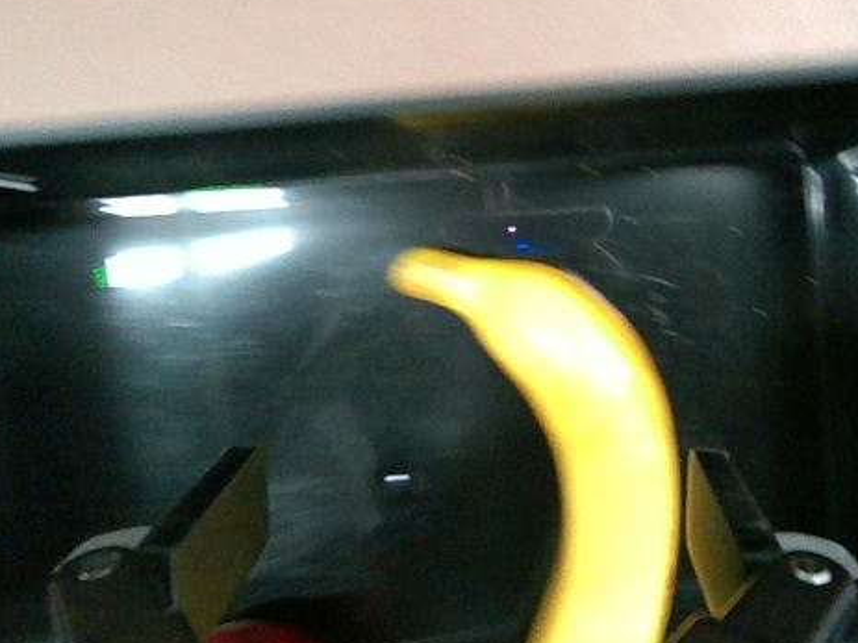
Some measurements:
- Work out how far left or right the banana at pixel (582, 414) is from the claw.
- 2.7 centimetres to the right.
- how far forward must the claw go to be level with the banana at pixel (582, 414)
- 3.5 centimetres.
